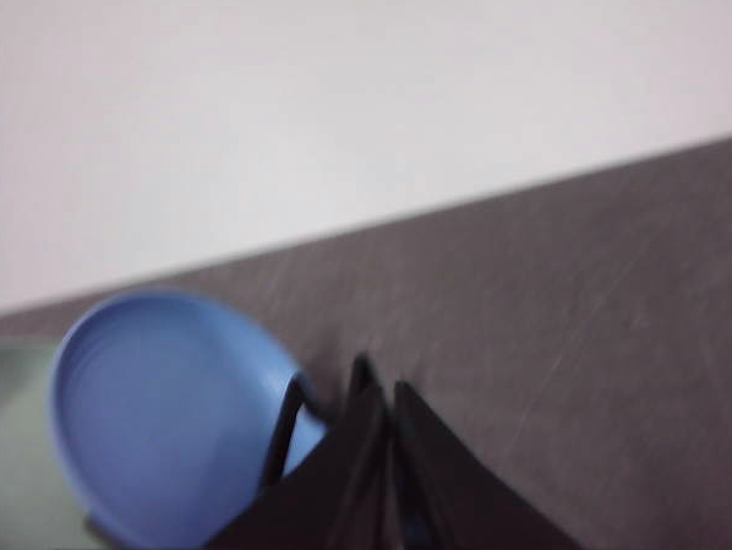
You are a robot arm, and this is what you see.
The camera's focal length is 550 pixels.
Input: Distance of the blue plate at x=169, y=410 from the lens (mm)? Tell me briefly.
Output: Roughly 371 millimetres.
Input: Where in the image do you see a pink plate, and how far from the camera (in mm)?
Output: There isn't a pink plate in this view.
